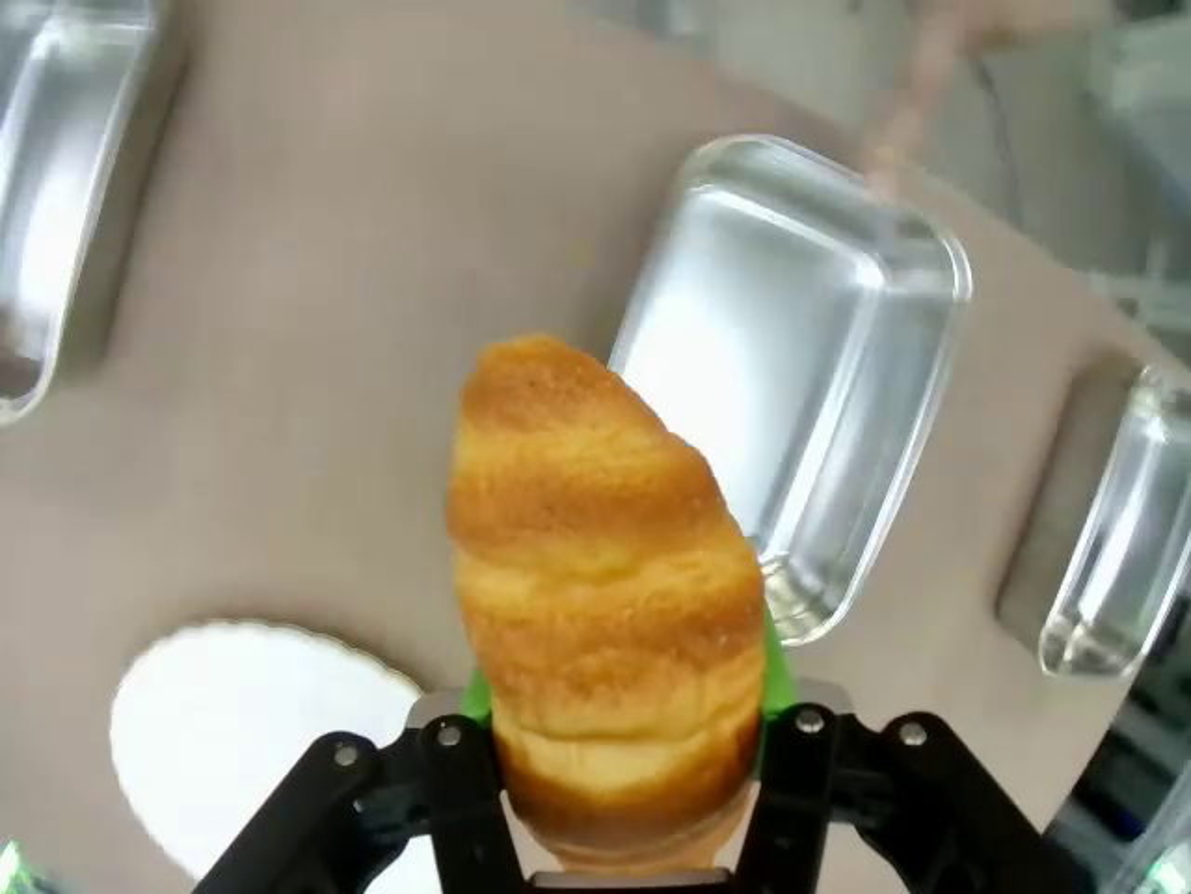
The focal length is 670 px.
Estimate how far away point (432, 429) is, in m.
0.281
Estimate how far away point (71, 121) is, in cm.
21.5
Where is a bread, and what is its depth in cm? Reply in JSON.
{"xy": [607, 595], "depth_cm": 9.9}
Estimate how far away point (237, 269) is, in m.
0.252
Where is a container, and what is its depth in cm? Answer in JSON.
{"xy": [789, 373], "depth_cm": 29.3}
